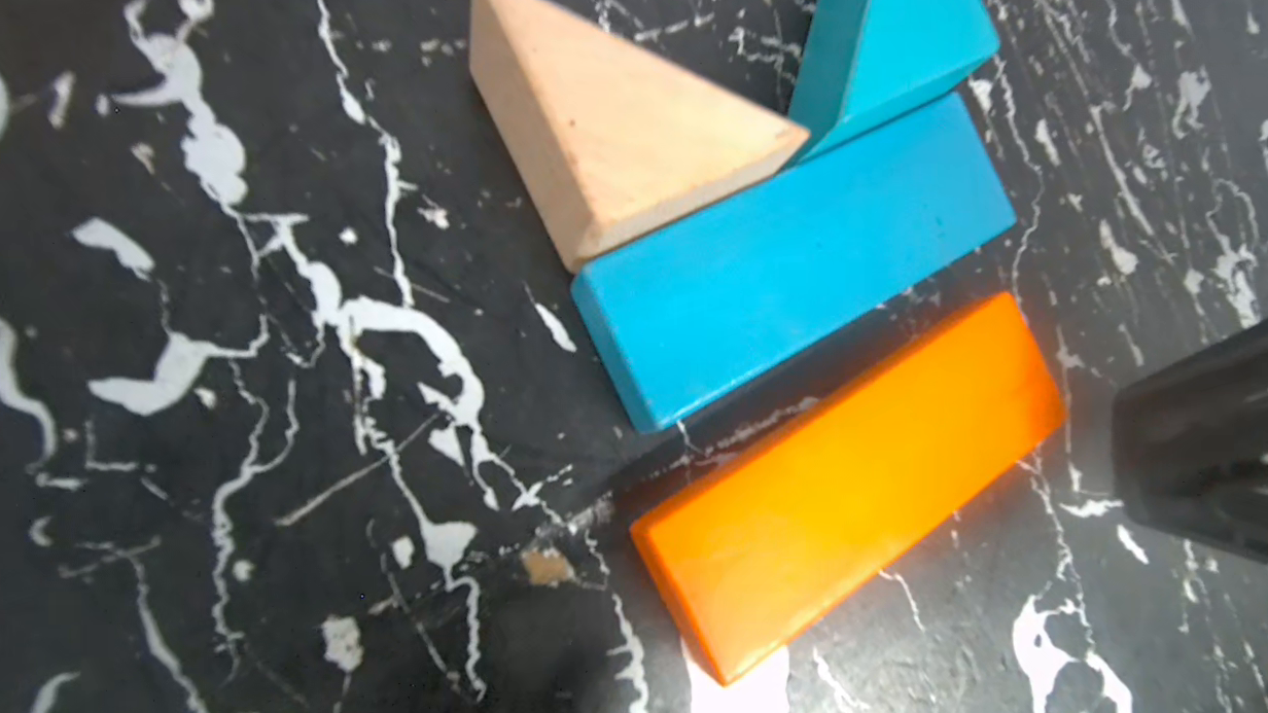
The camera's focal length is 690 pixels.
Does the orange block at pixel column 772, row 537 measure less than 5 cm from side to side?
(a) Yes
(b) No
(a)
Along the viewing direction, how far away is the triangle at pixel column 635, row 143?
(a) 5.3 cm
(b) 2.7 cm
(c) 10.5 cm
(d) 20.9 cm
(c)
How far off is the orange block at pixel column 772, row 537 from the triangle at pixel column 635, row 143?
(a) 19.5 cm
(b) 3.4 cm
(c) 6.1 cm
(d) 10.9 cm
(c)
